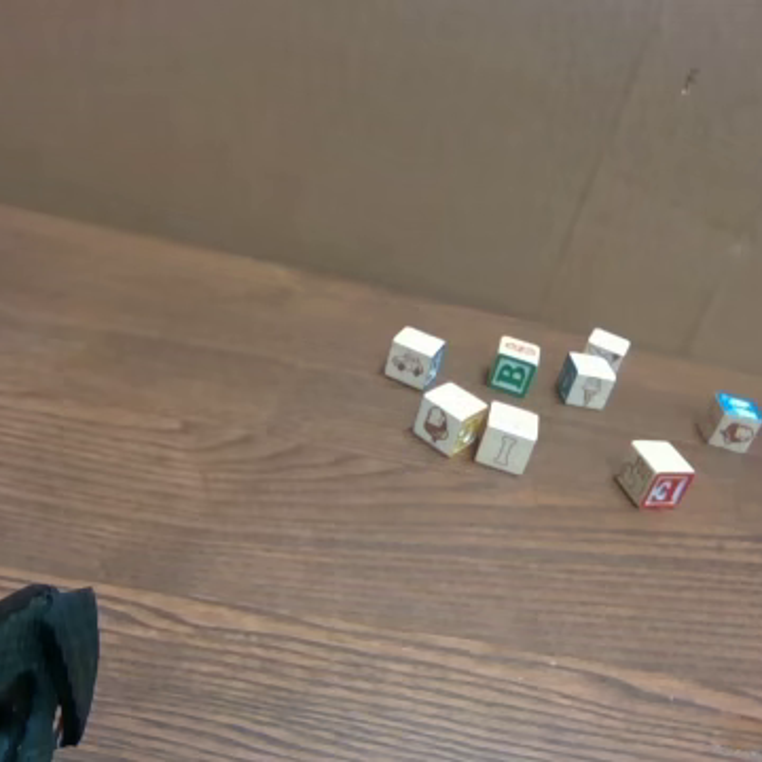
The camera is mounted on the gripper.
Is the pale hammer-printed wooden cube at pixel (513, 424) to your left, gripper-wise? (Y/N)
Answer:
N
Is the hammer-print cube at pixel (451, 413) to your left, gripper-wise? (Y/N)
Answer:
N
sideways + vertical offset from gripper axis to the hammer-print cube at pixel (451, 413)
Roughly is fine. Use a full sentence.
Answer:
Aligning the claw with the hammer-print cube at pixel (451, 413) in the end effector's frame takes 0.03 meters right and 0.12 meters down.
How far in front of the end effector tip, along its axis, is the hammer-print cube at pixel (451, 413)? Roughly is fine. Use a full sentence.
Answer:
Only counting the approach direction, the hammer-print cube at pixel (451, 413) is forward of the fingertip plane by 0.29 meters.
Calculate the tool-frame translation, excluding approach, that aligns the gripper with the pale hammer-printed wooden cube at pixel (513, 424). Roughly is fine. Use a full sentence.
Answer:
The in-plane displacement from the gripper axis to the pale hammer-printed wooden cube at pixel (513, 424) amounts to 0.06 meters right and 0.13 meters down.
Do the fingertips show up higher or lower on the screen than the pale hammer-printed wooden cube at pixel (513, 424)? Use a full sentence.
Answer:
In the image, the fingertips appear lower than the pale hammer-printed wooden cube at pixel (513, 424).
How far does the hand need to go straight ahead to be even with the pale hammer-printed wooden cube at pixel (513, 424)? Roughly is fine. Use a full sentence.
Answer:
For the fingertips to be even with the pale hammer-printed wooden cube at pixel (513, 424), the arm must advance 0.29 meters.
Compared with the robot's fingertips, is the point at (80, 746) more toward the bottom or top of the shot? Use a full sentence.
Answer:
The point at (80, 746) is closer to the bottom edge than the robot's fingertips.
